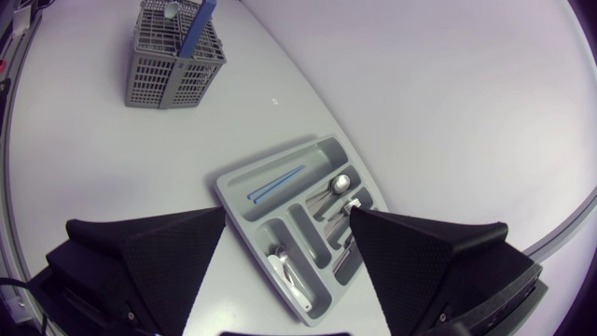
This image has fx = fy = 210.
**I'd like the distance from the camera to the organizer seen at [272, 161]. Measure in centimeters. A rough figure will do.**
37cm.

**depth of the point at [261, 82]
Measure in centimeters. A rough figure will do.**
56cm, roughly.

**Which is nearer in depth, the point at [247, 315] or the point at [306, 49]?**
The point at [247, 315].

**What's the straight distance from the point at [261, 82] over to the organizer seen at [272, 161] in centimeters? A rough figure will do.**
roughly 29cm

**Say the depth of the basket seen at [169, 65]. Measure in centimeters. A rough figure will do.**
The camera is 25cm from the basket seen at [169, 65].

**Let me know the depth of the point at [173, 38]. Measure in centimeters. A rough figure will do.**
I'd say 24cm.

